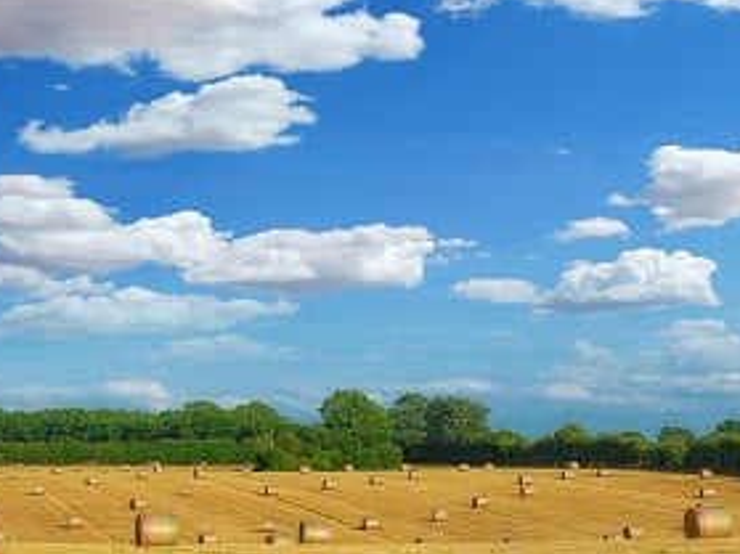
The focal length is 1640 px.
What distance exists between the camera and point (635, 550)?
41.6m

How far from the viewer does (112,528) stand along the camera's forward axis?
6773cm

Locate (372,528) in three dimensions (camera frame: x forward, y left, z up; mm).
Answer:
(67468, -97, -10268)

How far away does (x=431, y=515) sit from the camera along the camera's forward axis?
2900 inches

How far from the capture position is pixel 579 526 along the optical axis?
224ft

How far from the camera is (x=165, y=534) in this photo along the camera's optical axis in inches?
2156

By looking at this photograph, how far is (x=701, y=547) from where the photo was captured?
4306 cm

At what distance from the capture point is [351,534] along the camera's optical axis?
63.9 meters

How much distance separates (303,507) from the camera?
261 ft

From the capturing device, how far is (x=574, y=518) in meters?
72.4
